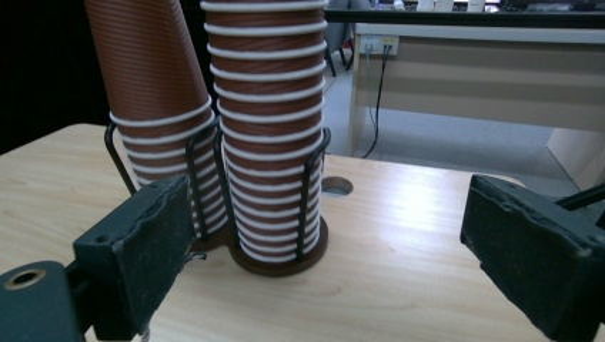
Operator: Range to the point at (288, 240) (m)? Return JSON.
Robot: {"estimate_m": 0.28}
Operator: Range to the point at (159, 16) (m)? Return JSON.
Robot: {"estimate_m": 0.23}
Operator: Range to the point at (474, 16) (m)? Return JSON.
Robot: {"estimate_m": 0.96}
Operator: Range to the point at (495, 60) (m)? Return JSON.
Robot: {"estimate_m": 1.31}
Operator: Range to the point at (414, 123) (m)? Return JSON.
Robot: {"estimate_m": 2.16}
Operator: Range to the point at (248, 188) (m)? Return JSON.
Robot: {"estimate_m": 0.26}
